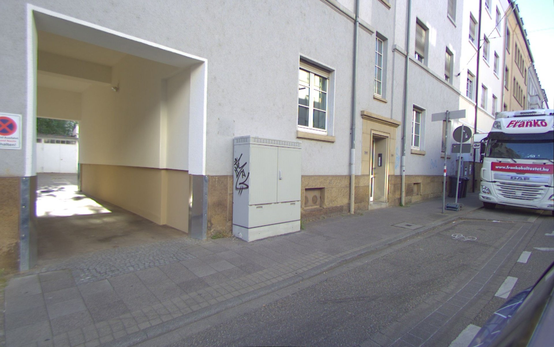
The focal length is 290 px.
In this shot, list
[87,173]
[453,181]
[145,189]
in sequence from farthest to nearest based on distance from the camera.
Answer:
[453,181], [87,173], [145,189]

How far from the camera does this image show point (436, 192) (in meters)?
13.4

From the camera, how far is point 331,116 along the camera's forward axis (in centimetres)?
779

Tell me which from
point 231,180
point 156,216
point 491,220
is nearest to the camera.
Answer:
point 231,180

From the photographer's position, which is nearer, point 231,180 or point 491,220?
point 231,180

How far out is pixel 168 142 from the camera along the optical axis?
621 centimetres

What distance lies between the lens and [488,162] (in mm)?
10790

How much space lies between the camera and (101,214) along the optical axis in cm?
715

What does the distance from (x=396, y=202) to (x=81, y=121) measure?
43.7 feet

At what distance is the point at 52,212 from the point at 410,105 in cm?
1207

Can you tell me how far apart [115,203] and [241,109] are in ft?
18.9

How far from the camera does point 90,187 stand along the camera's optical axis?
11.5 m

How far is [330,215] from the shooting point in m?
7.64

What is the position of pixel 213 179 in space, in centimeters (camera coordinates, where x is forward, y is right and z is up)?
(519, -107, -16)

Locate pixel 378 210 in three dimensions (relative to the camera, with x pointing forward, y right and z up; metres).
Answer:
(8.96, 3.30, -1.21)

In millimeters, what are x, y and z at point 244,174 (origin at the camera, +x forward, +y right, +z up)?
(5212, -528, -82)

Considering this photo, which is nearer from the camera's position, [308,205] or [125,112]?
[308,205]

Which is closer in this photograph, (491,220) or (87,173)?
(491,220)

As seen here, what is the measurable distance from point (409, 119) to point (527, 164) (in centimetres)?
408

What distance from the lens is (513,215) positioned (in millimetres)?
9612

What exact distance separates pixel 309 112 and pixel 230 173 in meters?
2.87

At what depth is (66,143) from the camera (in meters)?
24.4

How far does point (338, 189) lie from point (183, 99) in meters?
4.59
